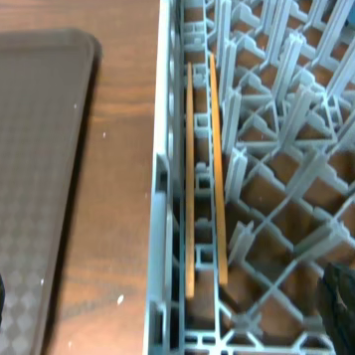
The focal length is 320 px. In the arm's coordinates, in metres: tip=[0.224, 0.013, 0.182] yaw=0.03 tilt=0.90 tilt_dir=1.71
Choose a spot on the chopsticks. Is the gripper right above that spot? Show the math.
Chopsticks: at (216, 167)
Spot straight below the gripper: (189, 320)
Offset right in the picture ≈ 0.032 m
Offset up in the picture ≈ 0.127 m
Picture right, in the arm's axes = (cos(yaw), sin(yaw)) = (cos(0.03), sin(0.03)) = (1.000, 0.030)
Picture up, in the arm's axes = (-sin(yaw), cos(yaw)) = (-0.030, 1.000)
Move = offset right * picture right + offset up * picture up = 0.032 * (1.000, 0.030) + 0.127 * (-0.030, 1.000) = (0.028, 0.128) m
Goal = tip + move = (0.224, 0.013) + (0.028, 0.128) = (0.252, 0.141) m
Distance to move = sqrt(0.028^2 + 0.128^2) = 0.131 m
Lined up (within 0.02 m)? 0.131 >= 0.02, so no
